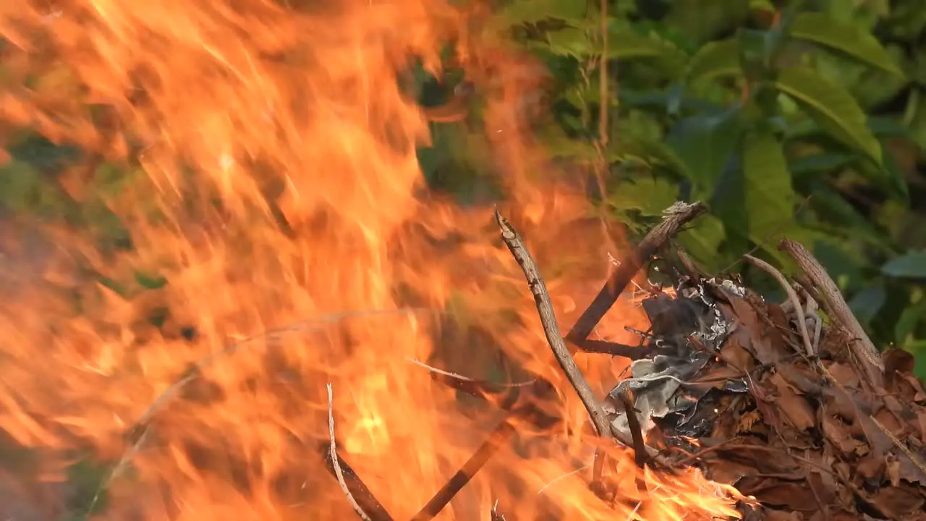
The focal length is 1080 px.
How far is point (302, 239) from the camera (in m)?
1.226
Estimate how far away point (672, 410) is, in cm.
84.0
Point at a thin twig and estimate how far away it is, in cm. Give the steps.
Position in the image: (207, 361)
Edge pixels: (90, 508), (423, 307)
Apparent span = sqrt((423 - 90)^2 + (508 - 307)^2) = 389 px
True span: about 39.9 cm
Distance from the camera = focal length * true span / apparent span = 1080 * 39.9 / 389 = 110.8 cm
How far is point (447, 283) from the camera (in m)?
1.276
